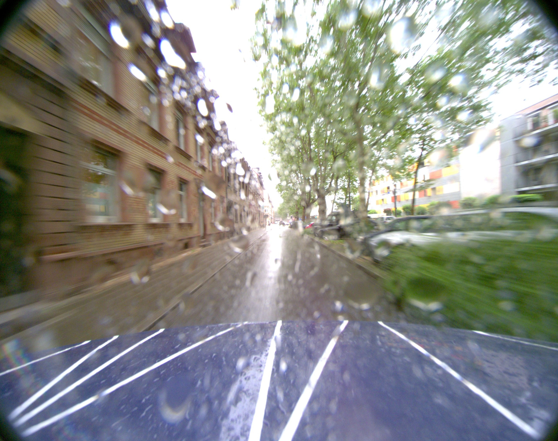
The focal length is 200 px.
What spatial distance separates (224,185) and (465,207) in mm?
29388

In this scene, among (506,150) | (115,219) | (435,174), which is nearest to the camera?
(115,219)

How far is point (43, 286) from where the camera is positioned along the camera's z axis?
11.8 feet

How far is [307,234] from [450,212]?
27.8m

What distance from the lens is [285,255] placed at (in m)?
9.53

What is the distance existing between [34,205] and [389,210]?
1912 inches

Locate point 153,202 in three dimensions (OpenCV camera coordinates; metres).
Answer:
(-4.90, -0.80, 7.56)

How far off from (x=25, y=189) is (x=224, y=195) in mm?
12686

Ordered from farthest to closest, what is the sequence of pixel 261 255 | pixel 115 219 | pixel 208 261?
pixel 261 255 > pixel 208 261 > pixel 115 219

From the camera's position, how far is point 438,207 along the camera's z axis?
2907cm

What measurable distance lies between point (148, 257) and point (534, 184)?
34054 millimetres

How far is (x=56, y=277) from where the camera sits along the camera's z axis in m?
3.78

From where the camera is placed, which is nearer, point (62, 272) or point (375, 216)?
point (62, 272)

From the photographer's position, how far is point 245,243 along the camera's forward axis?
14.1 m

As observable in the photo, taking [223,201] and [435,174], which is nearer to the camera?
[223,201]

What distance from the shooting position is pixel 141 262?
6294 millimetres

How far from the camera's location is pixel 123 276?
5560 millimetres

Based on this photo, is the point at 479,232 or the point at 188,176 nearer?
the point at 479,232

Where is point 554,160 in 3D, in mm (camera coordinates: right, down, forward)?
(27281, -6194, 19474)

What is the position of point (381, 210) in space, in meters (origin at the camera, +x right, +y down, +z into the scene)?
(27.38, -3.22, 52.97)

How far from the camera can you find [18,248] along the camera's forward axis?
11.4 ft

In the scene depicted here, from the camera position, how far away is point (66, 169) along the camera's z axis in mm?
4053

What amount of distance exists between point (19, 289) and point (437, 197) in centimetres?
4431
